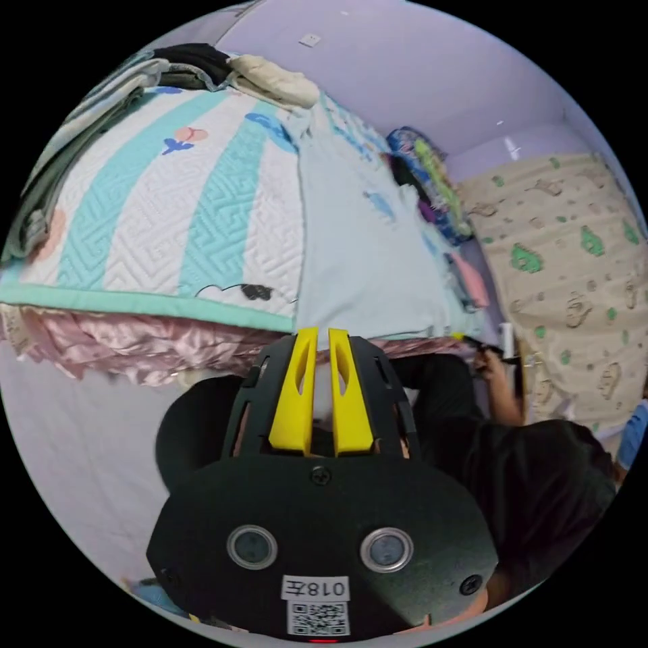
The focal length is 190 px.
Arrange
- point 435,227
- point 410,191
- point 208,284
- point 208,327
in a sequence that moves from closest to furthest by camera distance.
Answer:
point 208,284 → point 208,327 → point 410,191 → point 435,227

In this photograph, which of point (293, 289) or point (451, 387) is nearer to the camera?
point (293, 289)

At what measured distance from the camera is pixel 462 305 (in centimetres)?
102.1

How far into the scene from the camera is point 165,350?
0.852ft

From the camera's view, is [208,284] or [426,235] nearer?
[208,284]

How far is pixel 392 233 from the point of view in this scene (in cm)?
54.8

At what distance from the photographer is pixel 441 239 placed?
46.98 inches

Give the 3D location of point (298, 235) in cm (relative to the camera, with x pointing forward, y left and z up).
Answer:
(28.9, 4.5, 15.4)

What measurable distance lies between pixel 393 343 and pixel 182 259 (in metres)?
0.614

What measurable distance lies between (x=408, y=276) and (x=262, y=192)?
0.447 metres

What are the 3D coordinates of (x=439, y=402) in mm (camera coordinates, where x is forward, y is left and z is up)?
(579, -404, -260)

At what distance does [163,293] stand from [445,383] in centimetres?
84.8

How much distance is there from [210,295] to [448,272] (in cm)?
128.8

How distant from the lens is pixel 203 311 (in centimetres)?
19.4

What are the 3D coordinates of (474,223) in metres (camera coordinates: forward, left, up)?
(1.202, -1.308, 0.931)

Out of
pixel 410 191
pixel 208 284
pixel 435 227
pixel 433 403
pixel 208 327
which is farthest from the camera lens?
pixel 435 227

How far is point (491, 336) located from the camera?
1.227 m

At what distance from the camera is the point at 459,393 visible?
577mm

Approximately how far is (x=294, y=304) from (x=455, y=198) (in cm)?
152.5

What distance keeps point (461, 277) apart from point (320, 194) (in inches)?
43.06

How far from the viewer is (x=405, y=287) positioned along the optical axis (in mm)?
492

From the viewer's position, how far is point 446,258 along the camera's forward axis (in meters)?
1.082

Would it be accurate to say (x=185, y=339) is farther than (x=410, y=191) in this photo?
No
